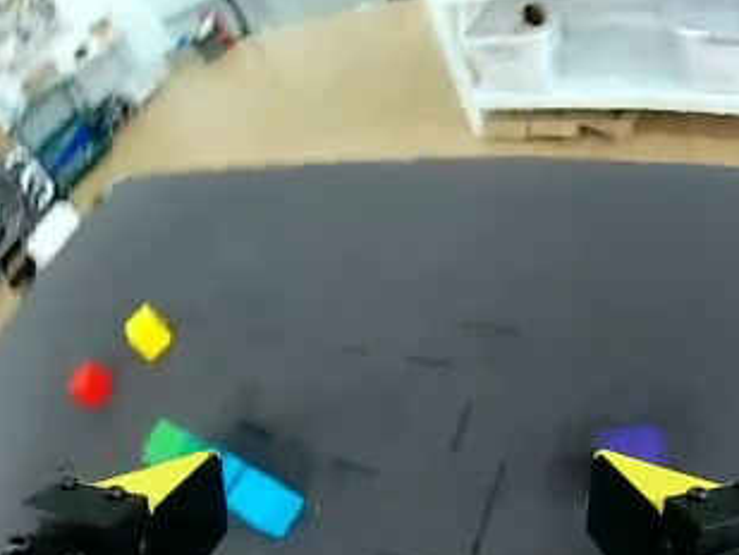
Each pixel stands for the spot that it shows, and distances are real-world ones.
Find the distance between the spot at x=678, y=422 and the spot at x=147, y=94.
484.6 centimetres.
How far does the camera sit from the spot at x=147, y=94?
414.8 centimetres.
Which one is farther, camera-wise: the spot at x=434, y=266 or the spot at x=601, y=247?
The spot at x=434, y=266.
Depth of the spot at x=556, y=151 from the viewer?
149.6 centimetres.
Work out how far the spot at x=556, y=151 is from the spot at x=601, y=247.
129.7 centimetres.
